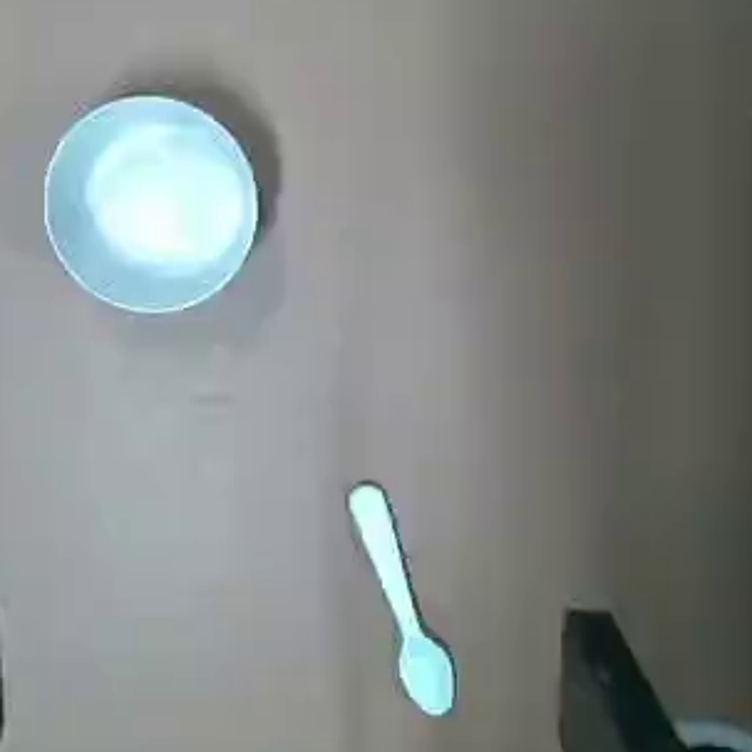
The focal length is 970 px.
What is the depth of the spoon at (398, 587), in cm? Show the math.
Real span ≈ 16.5 cm
Edges: (363, 481), (441, 715)
Span in the image = √((441 - 363)² + (715 - 481)²) = 247 px
Distance from the camera = focal length × real span / span in the image = 970 × 16.5 / 247 = 64.8 cm
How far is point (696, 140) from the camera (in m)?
0.564
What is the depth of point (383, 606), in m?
0.615
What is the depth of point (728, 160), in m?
0.565
